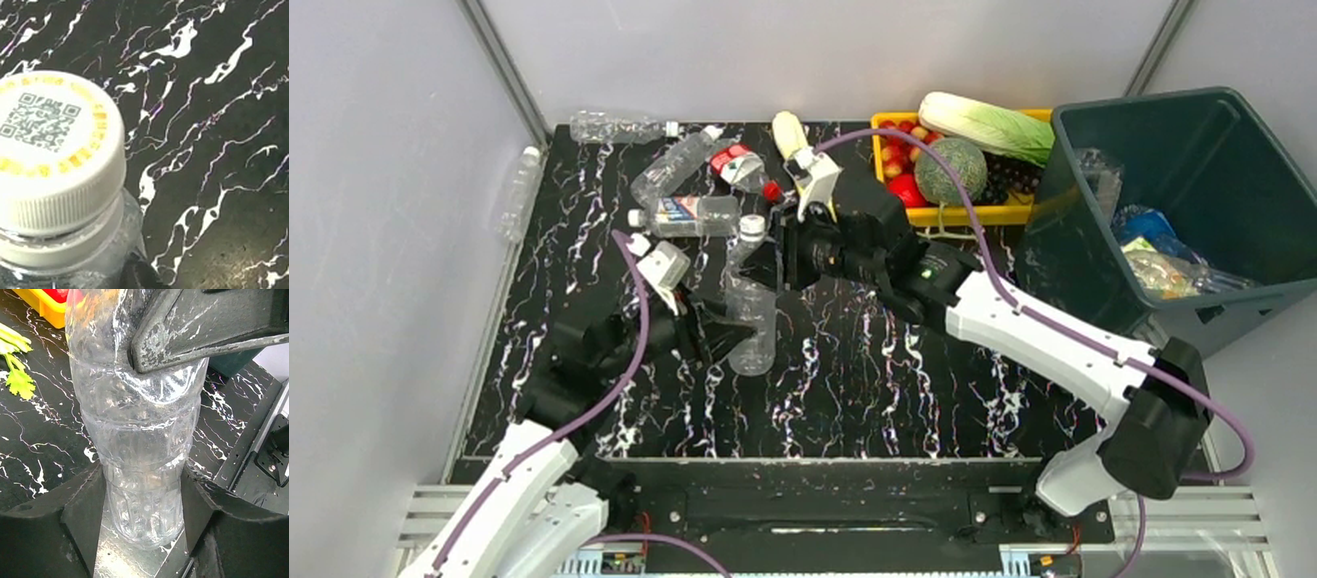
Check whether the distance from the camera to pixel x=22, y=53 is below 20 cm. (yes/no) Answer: No.
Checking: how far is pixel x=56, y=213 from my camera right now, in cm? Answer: 9.0 cm from the camera.
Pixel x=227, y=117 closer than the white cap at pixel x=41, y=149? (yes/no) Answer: No.
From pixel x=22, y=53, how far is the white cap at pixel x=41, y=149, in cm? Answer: Straight line: 50.6 cm.
